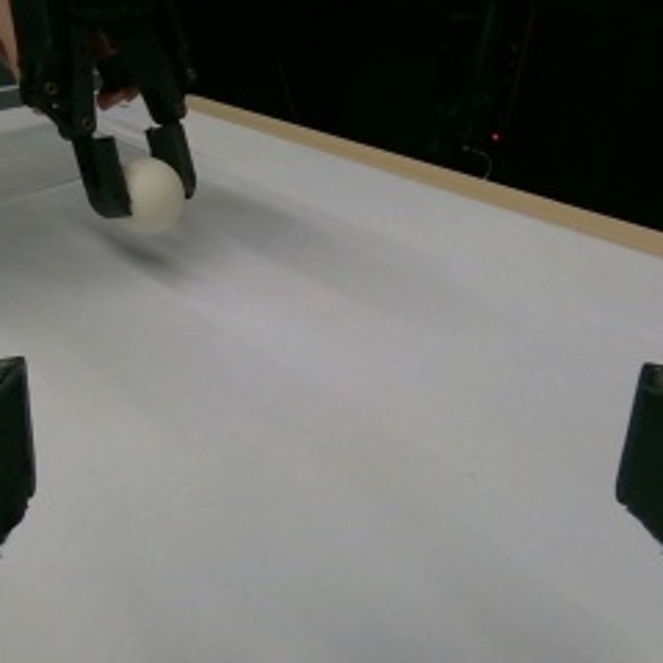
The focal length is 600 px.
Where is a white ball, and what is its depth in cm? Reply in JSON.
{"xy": [153, 180], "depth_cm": 31.2}
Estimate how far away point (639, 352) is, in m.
0.291
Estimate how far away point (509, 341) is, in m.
0.299
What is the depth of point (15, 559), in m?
0.196
